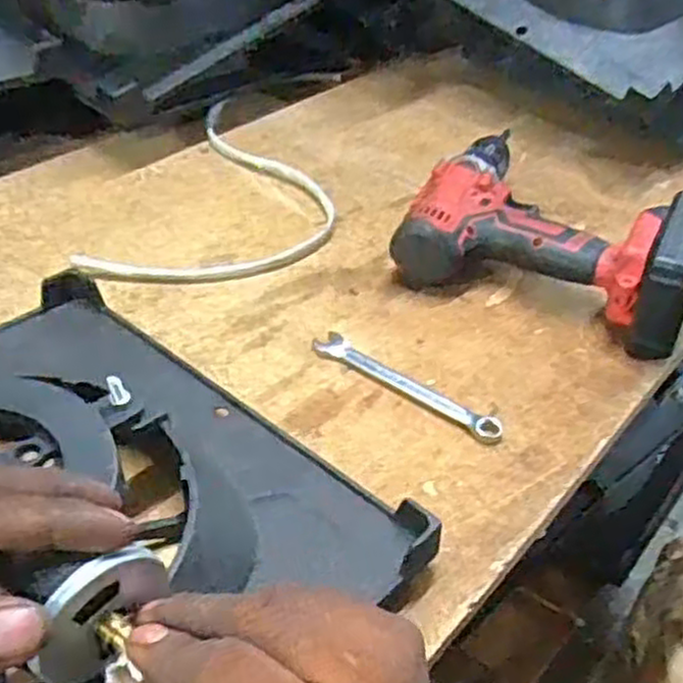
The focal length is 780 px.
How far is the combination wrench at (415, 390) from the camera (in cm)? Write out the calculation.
Edge pixels: (318, 340), (502, 437)
Physical span parallel to the image plane: about 12.7 cm
Span in the image = sqrt((502 - 318)^2 + (437 - 340)^2) = 208 px
Distance = focal length * physical span / span in the image = 780 * 12.7 / 208 = 47.6 cm
